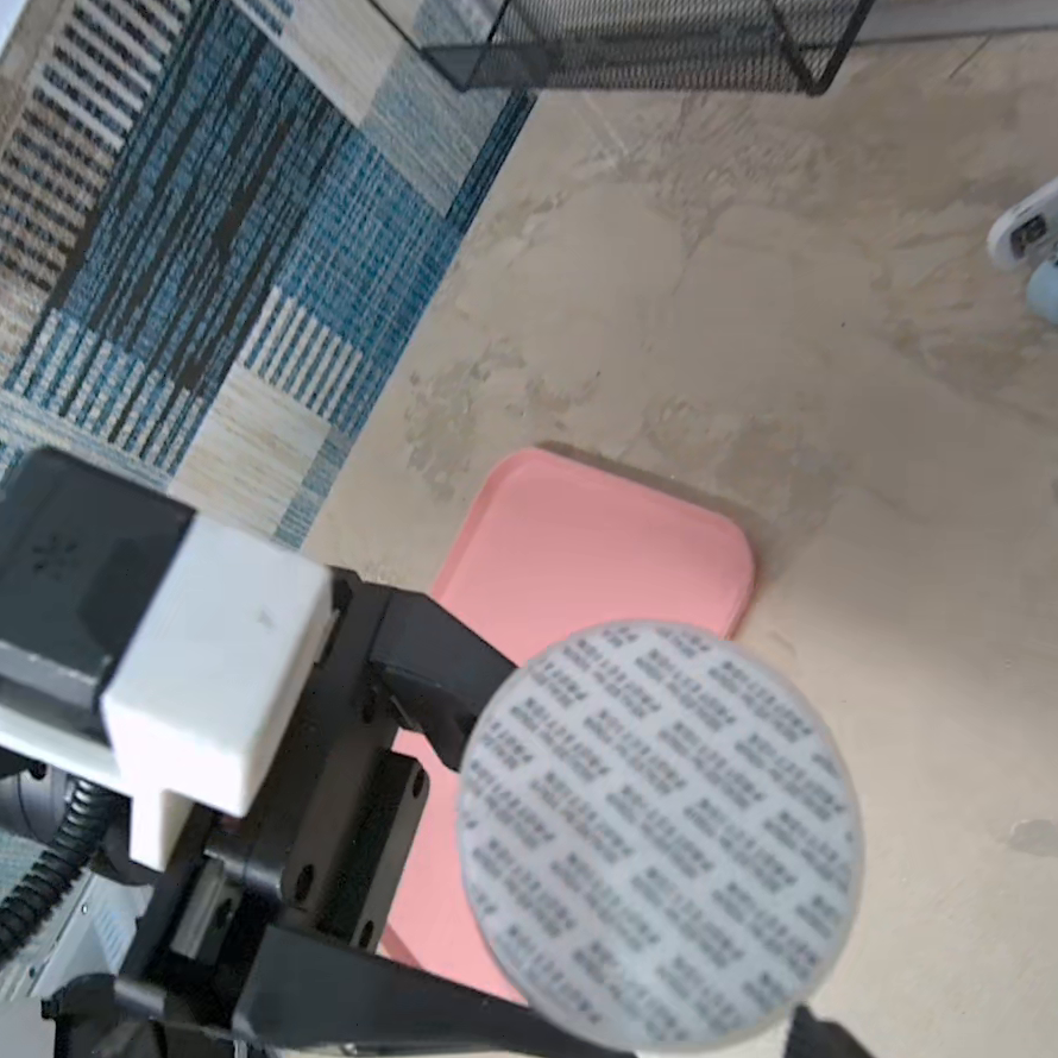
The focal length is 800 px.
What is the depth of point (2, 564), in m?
0.108
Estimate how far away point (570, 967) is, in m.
0.101
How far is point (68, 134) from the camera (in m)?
0.574
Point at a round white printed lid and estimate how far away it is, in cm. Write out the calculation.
Position in the image: (660, 826)
Edge pixels: (460, 853), (858, 817)
Size in pixels = sqrt((858 - 460)^2 + (853 - 817)^2) = 400 px
Real size ≈ 5.3 cm
Distance from the camera = focal length * real size / size in pixels = 800 * 5.3 / 400 = 10.6 cm
